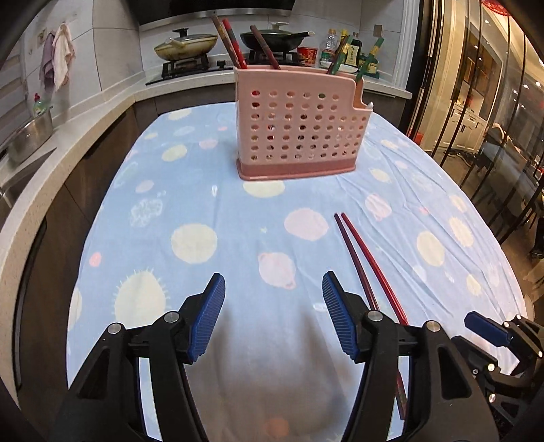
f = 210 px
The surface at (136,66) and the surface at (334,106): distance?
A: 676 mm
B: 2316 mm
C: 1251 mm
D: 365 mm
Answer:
C
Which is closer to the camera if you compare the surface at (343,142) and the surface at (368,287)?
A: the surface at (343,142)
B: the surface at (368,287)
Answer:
B
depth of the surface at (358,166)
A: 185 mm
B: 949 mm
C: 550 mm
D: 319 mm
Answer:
D
